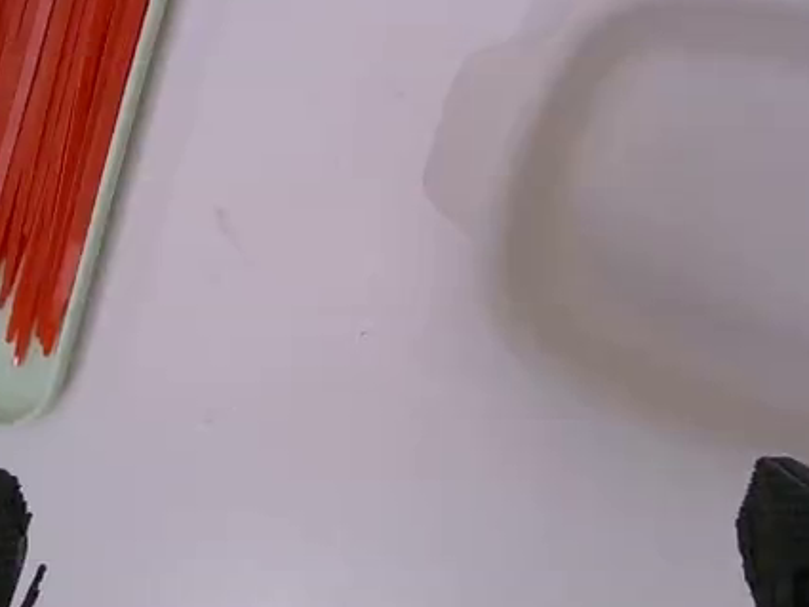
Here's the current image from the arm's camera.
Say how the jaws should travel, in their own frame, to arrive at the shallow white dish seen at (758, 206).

right: 129 millimeters; down: 31 millimeters; forward: 165 millimeters

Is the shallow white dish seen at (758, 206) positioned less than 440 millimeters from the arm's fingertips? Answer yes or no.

yes

